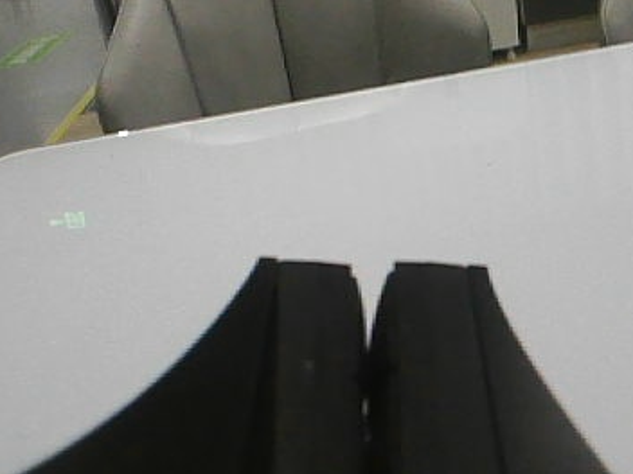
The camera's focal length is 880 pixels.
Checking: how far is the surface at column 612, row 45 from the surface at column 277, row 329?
95.2 cm
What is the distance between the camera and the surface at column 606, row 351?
44.5 cm
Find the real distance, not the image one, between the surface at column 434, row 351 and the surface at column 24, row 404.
45.2 cm
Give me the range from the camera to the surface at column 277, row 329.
10.2 cm
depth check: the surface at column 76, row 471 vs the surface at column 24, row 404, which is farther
the surface at column 24, row 404
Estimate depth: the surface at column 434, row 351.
9.7 cm
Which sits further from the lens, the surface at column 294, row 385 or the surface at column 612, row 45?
the surface at column 612, row 45
